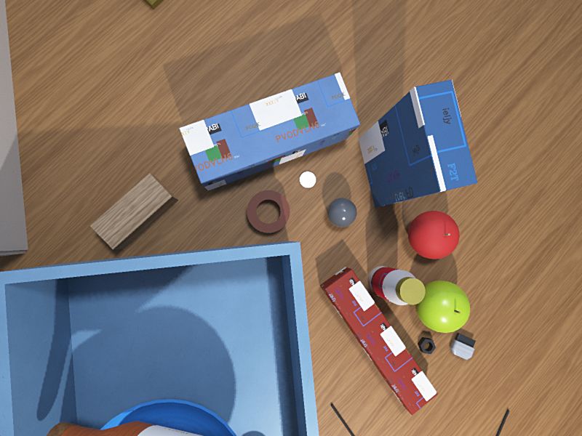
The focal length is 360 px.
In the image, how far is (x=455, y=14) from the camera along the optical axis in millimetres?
543

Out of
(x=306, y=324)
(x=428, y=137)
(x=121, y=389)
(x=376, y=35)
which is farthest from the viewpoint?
(x=376, y=35)

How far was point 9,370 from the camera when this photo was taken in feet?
1.129

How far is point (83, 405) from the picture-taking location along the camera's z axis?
458mm

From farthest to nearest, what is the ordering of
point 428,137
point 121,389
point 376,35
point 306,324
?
point 376,35
point 121,389
point 306,324
point 428,137

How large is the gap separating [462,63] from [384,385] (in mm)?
480

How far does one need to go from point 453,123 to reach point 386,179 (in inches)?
4.84

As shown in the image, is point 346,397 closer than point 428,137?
No

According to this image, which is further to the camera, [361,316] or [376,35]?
[376,35]

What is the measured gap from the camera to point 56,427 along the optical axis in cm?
36.4

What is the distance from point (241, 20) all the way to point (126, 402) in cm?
53.3

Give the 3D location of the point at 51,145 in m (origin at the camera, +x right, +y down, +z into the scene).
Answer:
(-0.313, -0.094, 0.473)

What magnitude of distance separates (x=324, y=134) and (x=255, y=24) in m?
0.205

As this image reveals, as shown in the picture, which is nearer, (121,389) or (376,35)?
(121,389)

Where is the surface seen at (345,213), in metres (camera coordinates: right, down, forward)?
(0.070, -0.006, 0.468)

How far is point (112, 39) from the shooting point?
19.24 inches

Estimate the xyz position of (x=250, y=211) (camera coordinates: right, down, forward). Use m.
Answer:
(-0.053, -0.008, 0.476)

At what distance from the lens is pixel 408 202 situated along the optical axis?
519 millimetres

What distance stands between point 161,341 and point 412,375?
328 mm

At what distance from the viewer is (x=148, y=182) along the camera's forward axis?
17.46 inches

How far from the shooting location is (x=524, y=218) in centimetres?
53.7

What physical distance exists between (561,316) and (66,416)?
26.82 inches

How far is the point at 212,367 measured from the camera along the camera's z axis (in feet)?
1.562
